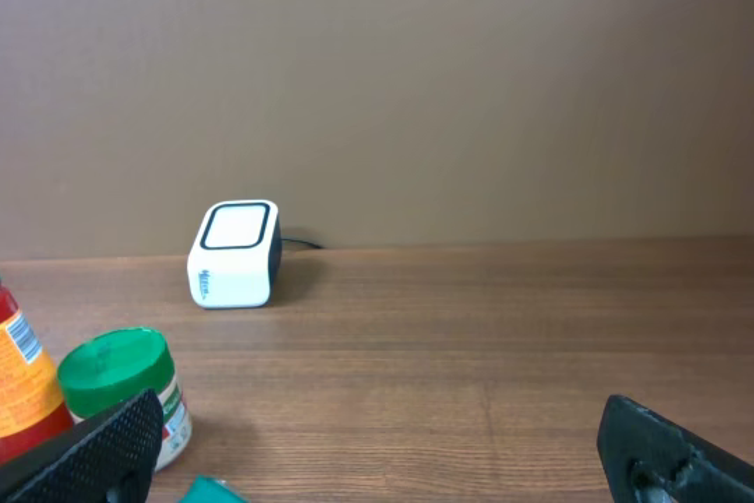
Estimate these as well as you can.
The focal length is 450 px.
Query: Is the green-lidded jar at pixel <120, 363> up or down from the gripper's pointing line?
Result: down
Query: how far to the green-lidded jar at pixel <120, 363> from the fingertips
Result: 10.2 in
